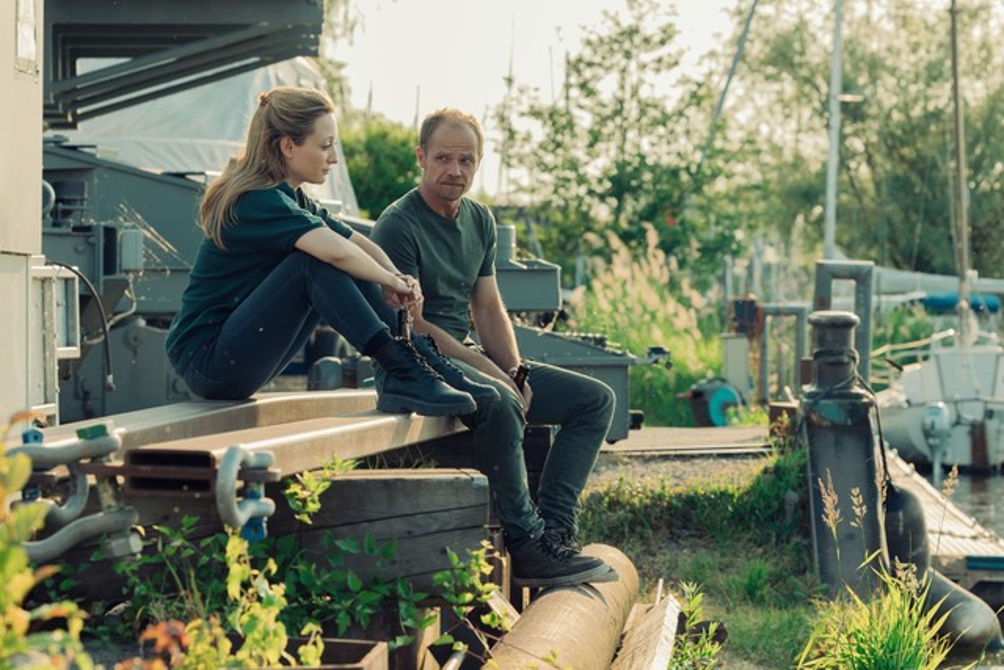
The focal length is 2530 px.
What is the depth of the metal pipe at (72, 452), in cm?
540.5
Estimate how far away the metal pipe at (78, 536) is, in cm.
549.6
